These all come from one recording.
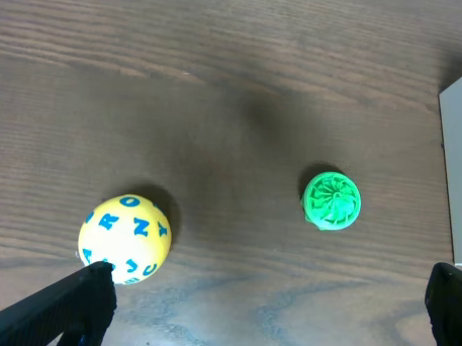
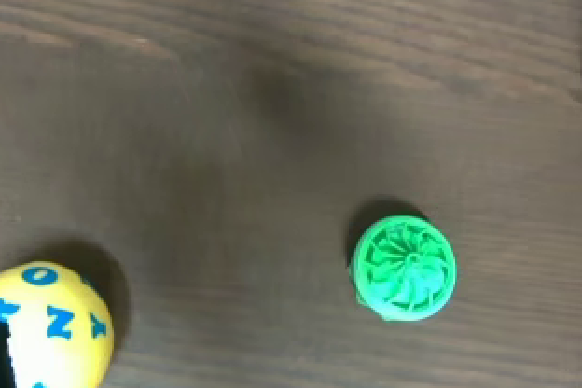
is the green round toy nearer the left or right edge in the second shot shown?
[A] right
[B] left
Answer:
A
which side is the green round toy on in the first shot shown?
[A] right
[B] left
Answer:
A
